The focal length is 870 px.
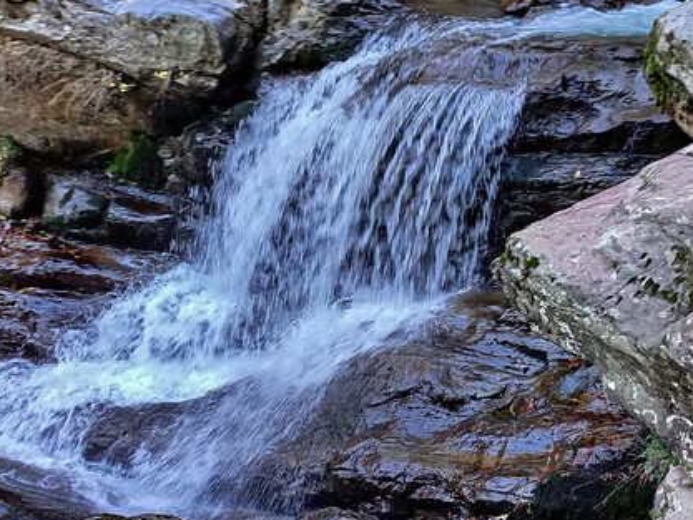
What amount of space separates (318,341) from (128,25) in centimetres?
333

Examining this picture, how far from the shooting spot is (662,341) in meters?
3.45

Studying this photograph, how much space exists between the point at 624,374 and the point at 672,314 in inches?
16.3

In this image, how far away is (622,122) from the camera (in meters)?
6.49

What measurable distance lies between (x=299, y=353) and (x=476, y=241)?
160cm

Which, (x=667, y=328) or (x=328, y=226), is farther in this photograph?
(x=328, y=226)

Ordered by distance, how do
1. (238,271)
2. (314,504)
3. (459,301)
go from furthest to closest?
1. (238,271)
2. (459,301)
3. (314,504)

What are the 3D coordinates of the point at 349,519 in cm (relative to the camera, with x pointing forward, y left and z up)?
(482, -2, -144)

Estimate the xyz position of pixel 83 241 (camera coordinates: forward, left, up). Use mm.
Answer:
(8013, 2368, 164)

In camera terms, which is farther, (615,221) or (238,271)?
(238,271)

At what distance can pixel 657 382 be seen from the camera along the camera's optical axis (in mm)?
3660

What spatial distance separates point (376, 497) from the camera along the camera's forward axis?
192 inches

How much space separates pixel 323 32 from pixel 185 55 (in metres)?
1.31

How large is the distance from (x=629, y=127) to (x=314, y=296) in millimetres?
2805

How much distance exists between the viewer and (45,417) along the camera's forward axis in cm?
629

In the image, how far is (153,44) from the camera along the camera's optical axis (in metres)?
7.66

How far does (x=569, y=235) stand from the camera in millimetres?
4214

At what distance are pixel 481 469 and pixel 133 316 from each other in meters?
3.54

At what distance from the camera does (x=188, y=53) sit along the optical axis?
7649mm

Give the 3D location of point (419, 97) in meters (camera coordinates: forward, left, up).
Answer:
(7.12, -0.61, 1.34)

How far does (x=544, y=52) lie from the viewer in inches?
287

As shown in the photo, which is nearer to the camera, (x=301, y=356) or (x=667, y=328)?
(x=667, y=328)

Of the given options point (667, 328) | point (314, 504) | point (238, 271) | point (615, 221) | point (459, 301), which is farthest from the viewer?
point (238, 271)
